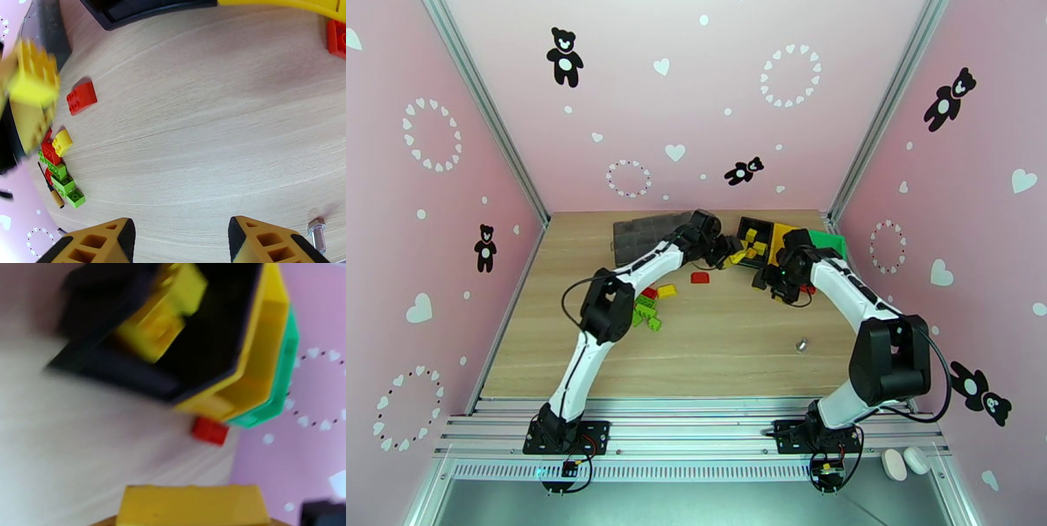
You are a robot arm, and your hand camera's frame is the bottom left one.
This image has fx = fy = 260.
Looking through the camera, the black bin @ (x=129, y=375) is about 16 cm away.
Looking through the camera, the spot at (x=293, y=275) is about 46 cm away.
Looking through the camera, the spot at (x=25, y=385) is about 14 cm away.
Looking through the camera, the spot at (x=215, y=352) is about 20 cm away.
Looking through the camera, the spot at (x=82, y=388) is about 18 cm away.
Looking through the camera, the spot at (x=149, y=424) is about 25 cm away.
